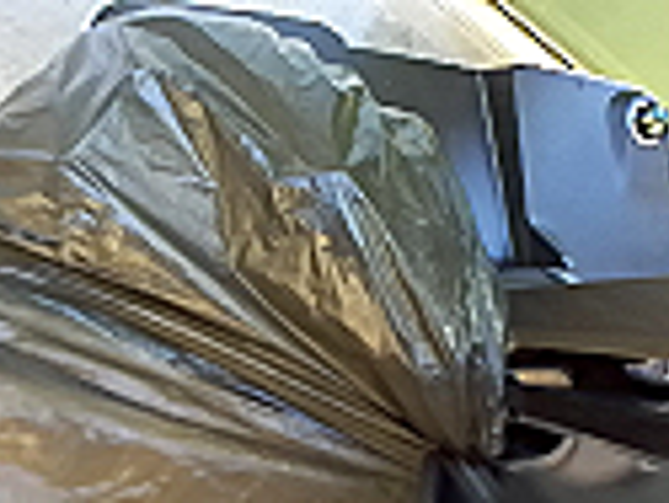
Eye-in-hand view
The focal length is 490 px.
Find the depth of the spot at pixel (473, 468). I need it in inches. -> 4.3in.
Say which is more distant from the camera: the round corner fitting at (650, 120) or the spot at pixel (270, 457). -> The round corner fitting at (650, 120).
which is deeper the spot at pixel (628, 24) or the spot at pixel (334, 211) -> The spot at pixel (628, 24).
